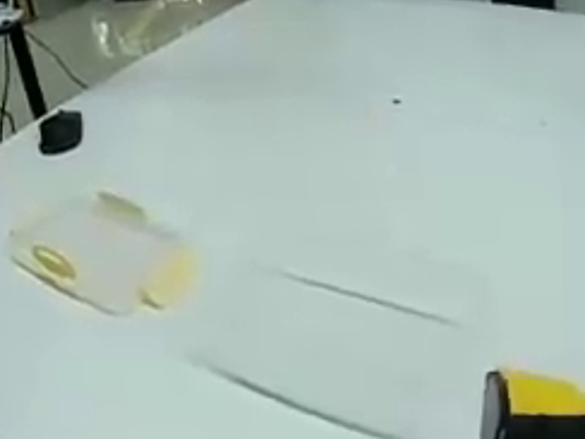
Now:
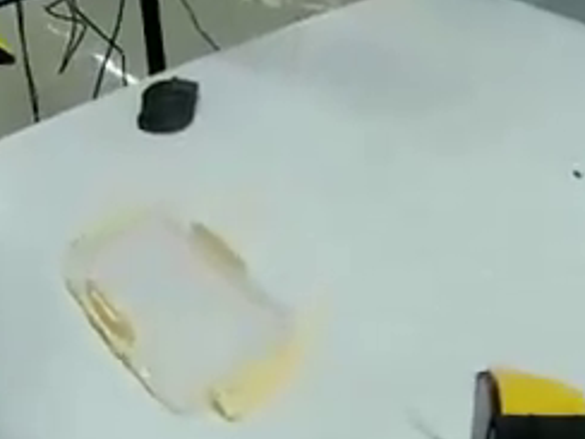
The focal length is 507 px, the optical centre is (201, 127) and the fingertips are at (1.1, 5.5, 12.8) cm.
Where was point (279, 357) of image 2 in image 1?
[182, 263]
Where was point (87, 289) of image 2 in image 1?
[33, 252]
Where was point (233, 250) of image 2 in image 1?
[133, 203]
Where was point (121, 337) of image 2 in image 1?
[65, 276]
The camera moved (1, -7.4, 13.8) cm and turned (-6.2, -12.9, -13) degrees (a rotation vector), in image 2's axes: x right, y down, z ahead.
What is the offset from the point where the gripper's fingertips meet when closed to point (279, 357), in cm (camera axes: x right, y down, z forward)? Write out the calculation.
Match in image 1: (182, 263)
Lens distortion: too large to triangulate
Depth by eye ≈ 30.5 cm
Right of the camera ≈ 5.1 cm
Down from the camera ≈ 15.0 cm
From the fingertips = (right, down, depth) − fingertips = (5.1, 15.0, 30.5) − (1.1, 5.5, 12.8) = (4.0, 9.5, 17.7) cm
Between the fingers? no
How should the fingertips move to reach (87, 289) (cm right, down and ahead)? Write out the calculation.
Match in image 1: (33, 252)
Lens distortion: large, but it mostly cancels out here
With the camera's turn undone = (33, 252) rotated by (6.2, 12.9, 13) degrees = (138, 165)
Parallax in y = 165 − 289 = -124 px
Pixels from centre = 165 − 127 = 38 px
Depth = (focal length × move down − pixels from centre × move ahead) ÷ parallax = (507 × (-7.4) − 38 × 13.8) ÷ (-124) = (-3751.8 − 524.4) ÷ (-124) = -4276.2 ÷ (-124) = 34.5 cm
Right of the camera ≈ -8.2 cm
Down from the camera ≈ 11.6 cm
From the fingertips = (right, down, depth) − fingertips = (-8.2, 11.6, 34.5) − (1.1, 5.5, 12.8) = (-9.3, 6.1, 21.7) cm
Between the fingers? no
